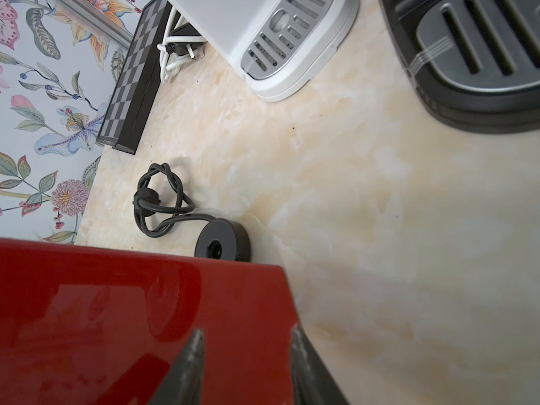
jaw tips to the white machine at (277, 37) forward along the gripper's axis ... 8.0 in.
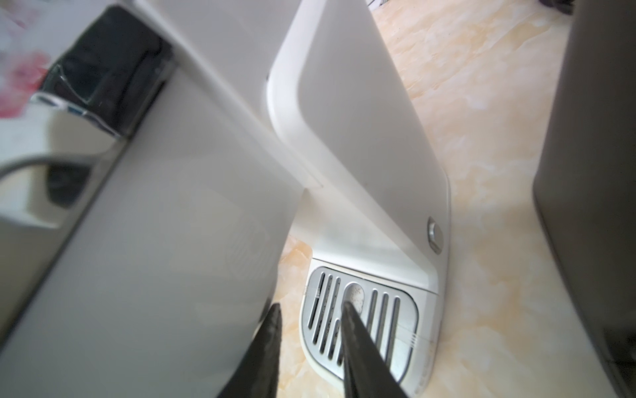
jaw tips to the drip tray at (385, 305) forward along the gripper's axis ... 2.2 in.
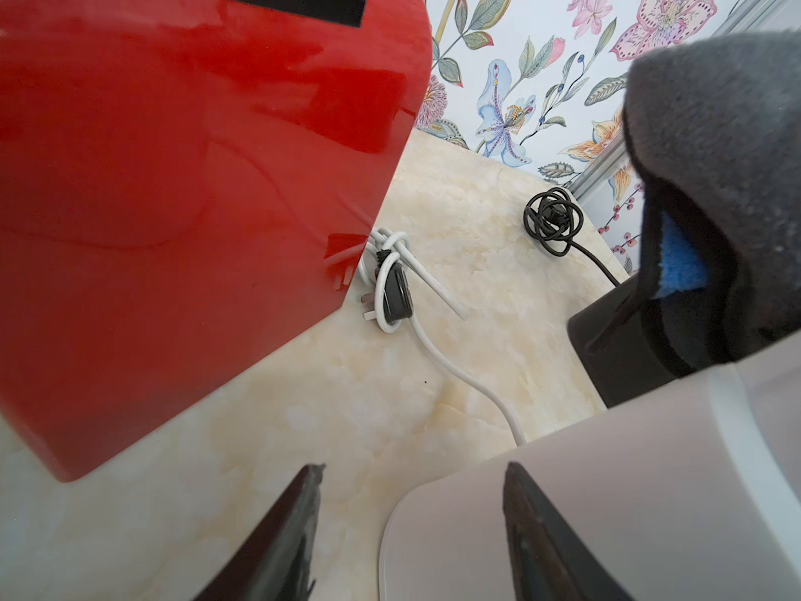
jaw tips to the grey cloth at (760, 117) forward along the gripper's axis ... 1.6 in.
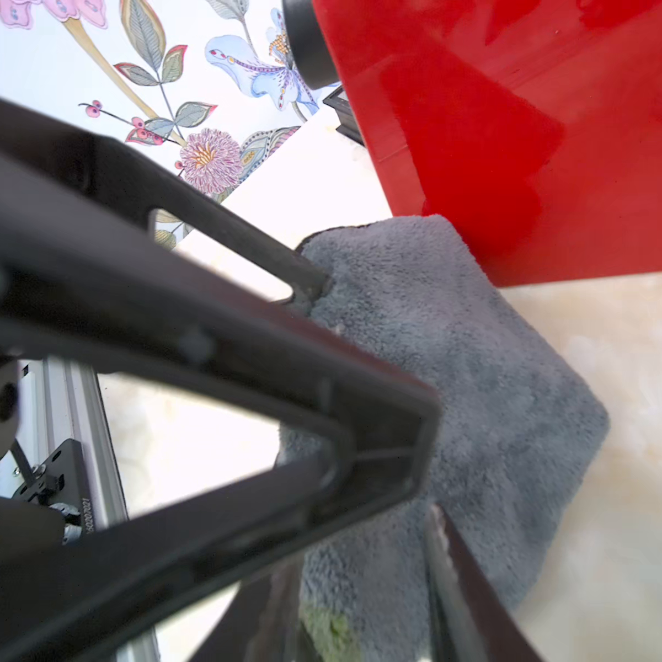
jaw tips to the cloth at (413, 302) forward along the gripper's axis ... 1.9 in.
